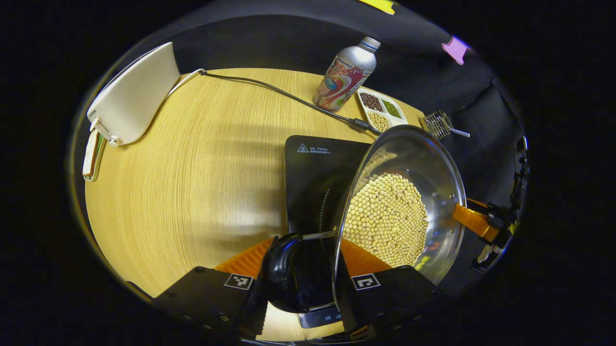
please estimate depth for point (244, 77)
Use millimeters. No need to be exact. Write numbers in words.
Two hundred forty-seven millimetres.
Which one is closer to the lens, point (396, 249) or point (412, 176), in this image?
Point (396, 249).
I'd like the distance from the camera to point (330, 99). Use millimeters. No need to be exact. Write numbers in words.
Two hundred thirty-four millimetres.
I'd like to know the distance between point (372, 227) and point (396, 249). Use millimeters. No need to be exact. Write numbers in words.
Sixty-four millimetres.
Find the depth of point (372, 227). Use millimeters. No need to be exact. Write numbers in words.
One hundred sixty-eight millimetres.
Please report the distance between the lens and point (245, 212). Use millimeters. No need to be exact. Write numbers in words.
One hundred eighty-four millimetres.
